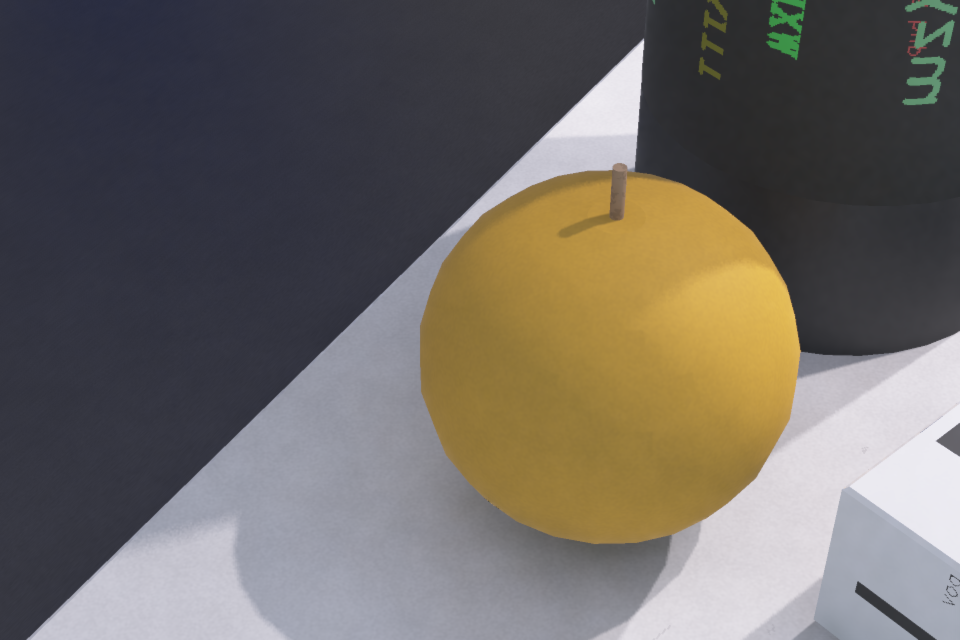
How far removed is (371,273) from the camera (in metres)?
1.35

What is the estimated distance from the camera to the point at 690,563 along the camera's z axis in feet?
0.95

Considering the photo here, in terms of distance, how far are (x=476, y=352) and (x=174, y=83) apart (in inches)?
54.60

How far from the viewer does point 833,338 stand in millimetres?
331

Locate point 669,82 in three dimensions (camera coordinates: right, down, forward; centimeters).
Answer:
(3.9, -4.9, 32.0)

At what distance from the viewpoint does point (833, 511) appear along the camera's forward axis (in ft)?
0.98

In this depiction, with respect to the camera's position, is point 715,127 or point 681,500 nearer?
point 681,500

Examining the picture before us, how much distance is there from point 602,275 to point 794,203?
0.07 m

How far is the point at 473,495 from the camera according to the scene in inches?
11.93

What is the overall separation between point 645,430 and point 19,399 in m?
1.06

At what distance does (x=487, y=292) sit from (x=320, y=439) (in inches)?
2.70

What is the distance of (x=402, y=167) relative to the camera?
1475 mm

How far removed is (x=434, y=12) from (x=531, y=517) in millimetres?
1475

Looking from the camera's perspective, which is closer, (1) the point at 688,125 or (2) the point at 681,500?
(2) the point at 681,500

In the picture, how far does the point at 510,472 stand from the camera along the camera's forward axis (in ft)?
0.87

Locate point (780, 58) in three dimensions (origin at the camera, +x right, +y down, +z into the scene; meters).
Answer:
(0.057, -0.049, 0.293)

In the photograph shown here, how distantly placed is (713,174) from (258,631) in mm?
129

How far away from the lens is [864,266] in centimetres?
31.8

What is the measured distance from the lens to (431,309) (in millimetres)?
276

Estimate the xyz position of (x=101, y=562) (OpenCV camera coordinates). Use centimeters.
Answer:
(-27.0, 17.3, 110.6)
